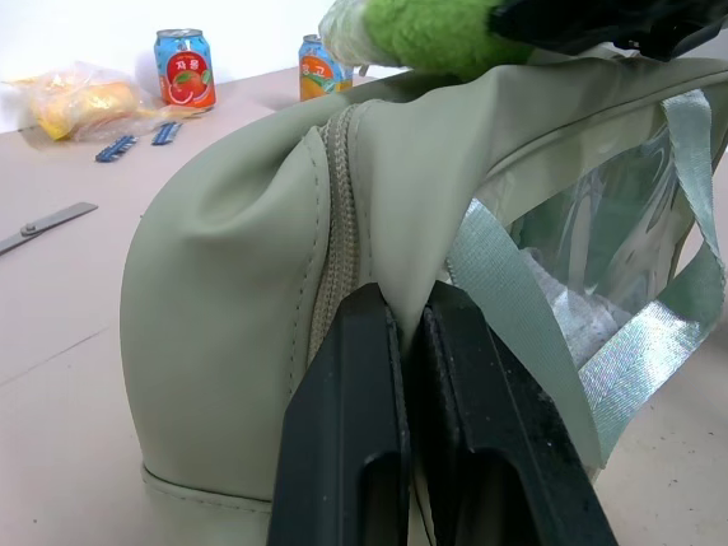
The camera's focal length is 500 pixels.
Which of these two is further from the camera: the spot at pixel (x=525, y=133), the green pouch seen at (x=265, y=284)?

Looks like the spot at pixel (x=525, y=133).

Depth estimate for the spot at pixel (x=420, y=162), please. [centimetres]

Roughly 9.5 centimetres.

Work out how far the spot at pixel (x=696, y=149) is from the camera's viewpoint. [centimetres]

Roughly 20.0 centimetres.

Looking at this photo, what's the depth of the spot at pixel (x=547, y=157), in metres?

Close to 0.136 metres.

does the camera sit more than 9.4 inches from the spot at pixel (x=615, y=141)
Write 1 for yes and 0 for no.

0

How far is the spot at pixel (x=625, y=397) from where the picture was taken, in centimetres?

It's 18.0 centimetres away.

